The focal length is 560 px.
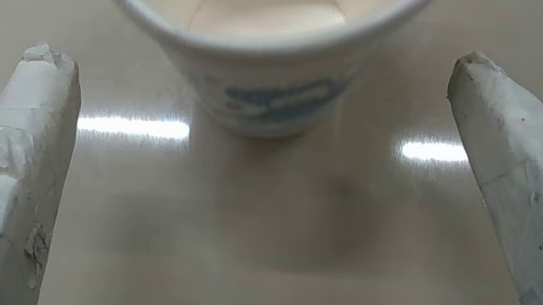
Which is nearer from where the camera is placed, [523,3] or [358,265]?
[358,265]

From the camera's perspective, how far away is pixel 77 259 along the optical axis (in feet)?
0.55

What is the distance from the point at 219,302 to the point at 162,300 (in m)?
0.02

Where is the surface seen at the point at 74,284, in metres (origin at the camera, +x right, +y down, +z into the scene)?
(-0.059, 0.040, 0.166)

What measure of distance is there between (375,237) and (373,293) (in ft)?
0.05

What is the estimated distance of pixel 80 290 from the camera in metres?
0.17

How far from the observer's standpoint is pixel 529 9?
7.53 inches

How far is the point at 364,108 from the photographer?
0.18 meters

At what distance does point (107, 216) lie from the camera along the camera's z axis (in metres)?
0.17

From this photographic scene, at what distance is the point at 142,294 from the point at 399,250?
3.03 inches

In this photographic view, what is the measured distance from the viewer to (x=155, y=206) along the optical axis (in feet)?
0.57

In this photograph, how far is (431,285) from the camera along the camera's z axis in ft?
0.56

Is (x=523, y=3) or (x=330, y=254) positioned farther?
(x=523, y=3)

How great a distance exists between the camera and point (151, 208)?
0.17 metres

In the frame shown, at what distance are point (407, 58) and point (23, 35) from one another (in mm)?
131

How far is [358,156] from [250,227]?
0.04 metres

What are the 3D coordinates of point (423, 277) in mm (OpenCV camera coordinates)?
(44, 36, 170)

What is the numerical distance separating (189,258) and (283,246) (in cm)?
2.8

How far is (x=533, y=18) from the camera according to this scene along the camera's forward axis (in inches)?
7.50

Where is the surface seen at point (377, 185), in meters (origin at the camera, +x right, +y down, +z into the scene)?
(0.032, 0.010, 0.176)
